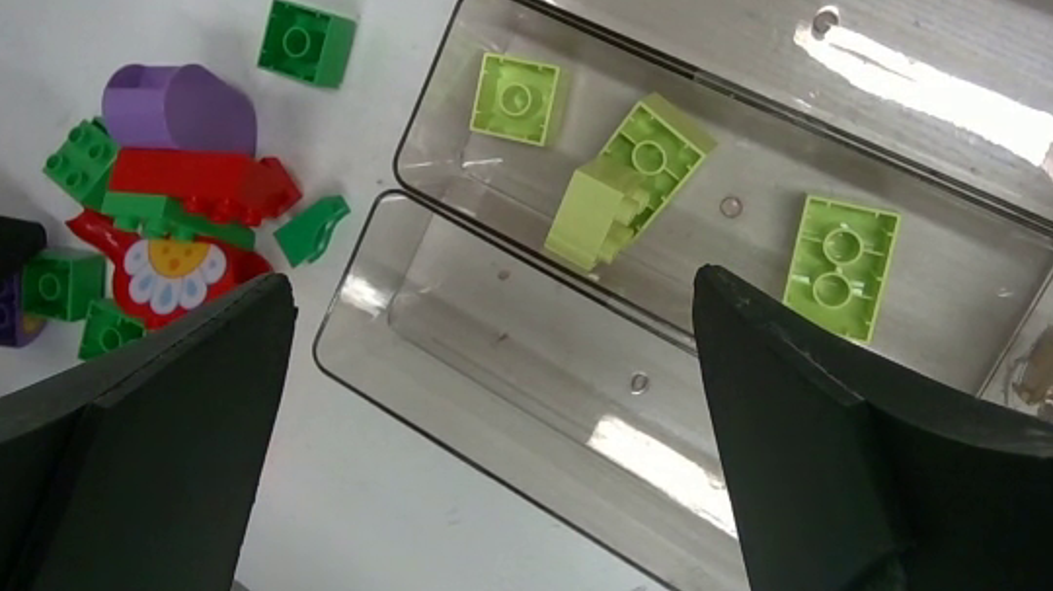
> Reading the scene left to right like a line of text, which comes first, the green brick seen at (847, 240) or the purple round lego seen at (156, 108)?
the purple round lego
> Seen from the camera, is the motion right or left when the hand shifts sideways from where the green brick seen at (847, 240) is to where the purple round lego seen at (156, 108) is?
left
